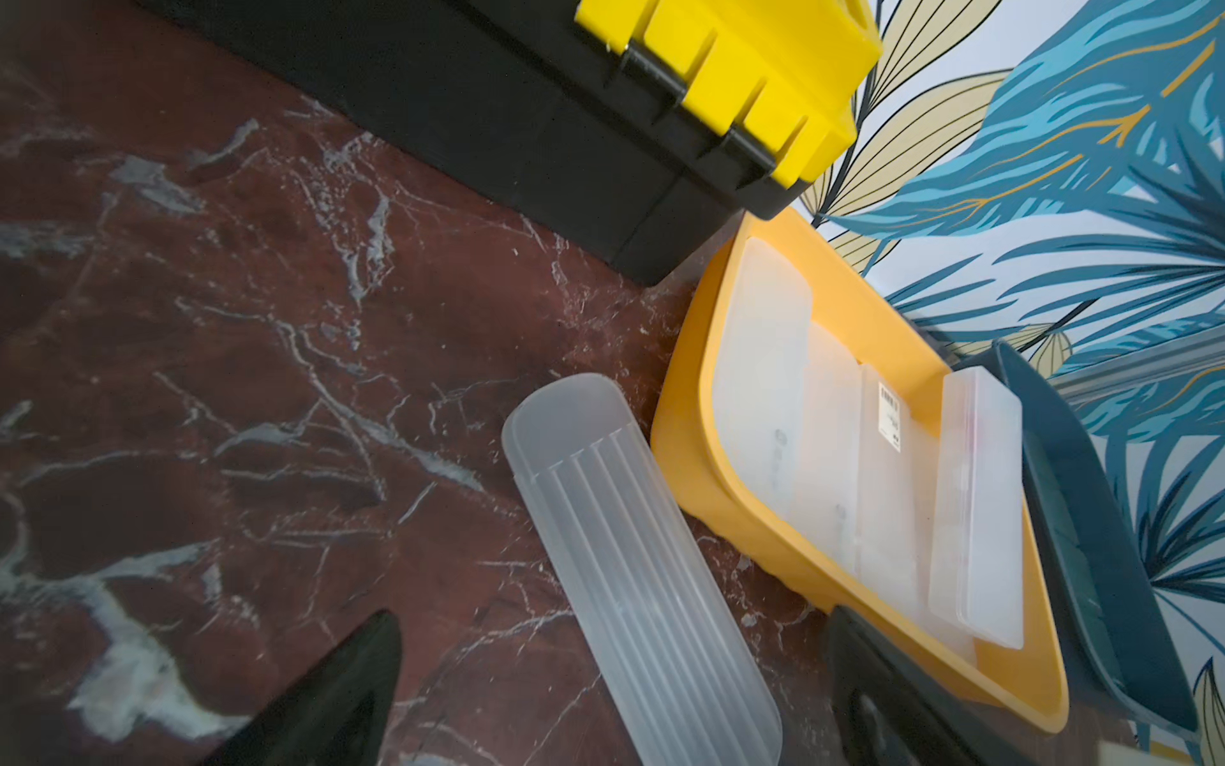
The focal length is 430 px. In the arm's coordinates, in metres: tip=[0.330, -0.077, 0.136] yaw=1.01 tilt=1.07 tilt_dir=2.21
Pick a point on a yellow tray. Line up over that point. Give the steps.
Yellow tray: pixel (1018, 679)
Spot straight below the gripper: (456, 623)
Offset right in the image ≈ 0.389 m
Offset up in the image ≈ -0.034 m
Image right, in the arm's axes = (cos(yaw), sin(yaw)) = (cos(1.01), sin(1.01)) = (0.532, 0.847)
Image up, in the arm's axes = (-sin(yaw), cos(yaw)) = (-0.847, 0.532)
Move = offset right × image right + offset up × image up = 0.389 × (0.532, 0.847) + (-0.034) × (-0.847, 0.532) = (0.236, 0.311) m
Target = tip + move = (0.330, -0.077) + (0.236, 0.311) = (0.566, 0.234) m
Distance to move = √(0.236² + 0.311²) = 0.390 m
Lined up to begin with (within 0.02 m)? 0.390 ≥ 0.02, so no
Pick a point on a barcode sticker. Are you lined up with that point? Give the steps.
Barcode sticker: pixel (890, 410)
Spot straight below the gripper: (456, 623)
Offset right in the image ≈ 0.352 m
Offset up in the image ≈ 0.160 m
Image right, in the arm's axes = (cos(yaw), sin(yaw)) = (cos(1.01), sin(1.01)) = (0.532, 0.847)
Image up, in the arm's axes = (-sin(yaw), cos(yaw)) = (-0.847, 0.532)
Move = offset right × image right + offset up × image up = 0.352 × (0.532, 0.847) + 0.160 × (-0.847, 0.532) = (0.052, 0.383) m
Target = tip + move = (0.330, -0.077) + (0.052, 0.383) = (0.382, 0.306) m
Distance to move = √(0.052² + 0.383²) = 0.387 m
Lined up (within 0.02 m)? 0.387 ≥ 0.02, so no
